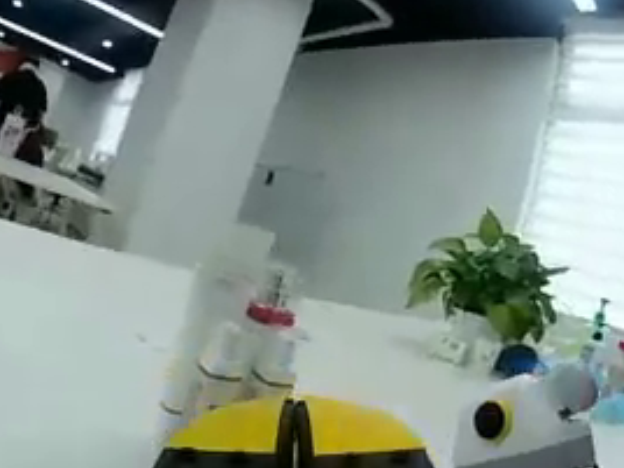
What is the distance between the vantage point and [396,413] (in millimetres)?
602

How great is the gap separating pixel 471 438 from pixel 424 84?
3.085 meters

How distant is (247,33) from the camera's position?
2.840 metres

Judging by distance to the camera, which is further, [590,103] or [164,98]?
[164,98]

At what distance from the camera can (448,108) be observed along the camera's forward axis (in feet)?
9.583

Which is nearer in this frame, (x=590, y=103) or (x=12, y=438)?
(x=12, y=438)

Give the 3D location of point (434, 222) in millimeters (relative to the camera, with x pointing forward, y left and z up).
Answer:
(2812, -711, 57)

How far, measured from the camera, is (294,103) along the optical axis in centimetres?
382.0

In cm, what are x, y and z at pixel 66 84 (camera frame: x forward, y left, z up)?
(479.4, 272.5, 159.6)

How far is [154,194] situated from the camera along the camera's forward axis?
2699 millimetres

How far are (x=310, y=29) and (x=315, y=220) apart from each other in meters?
1.547

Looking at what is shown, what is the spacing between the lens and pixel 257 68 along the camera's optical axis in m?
2.932

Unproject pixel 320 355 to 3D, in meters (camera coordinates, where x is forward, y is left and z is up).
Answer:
(0.810, -0.015, -0.203)

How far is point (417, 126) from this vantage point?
302.9cm

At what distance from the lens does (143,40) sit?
184.55 inches

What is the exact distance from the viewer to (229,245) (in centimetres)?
34.8

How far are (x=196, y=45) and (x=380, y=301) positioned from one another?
6.127ft

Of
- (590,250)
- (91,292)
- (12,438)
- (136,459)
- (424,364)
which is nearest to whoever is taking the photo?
(12,438)

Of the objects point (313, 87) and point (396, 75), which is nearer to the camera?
point (396, 75)

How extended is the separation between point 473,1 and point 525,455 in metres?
3.110

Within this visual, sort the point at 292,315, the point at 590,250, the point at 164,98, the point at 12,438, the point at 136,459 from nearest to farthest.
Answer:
the point at 12,438
the point at 136,459
the point at 292,315
the point at 590,250
the point at 164,98

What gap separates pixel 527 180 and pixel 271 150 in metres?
2.057

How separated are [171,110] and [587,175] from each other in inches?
92.23
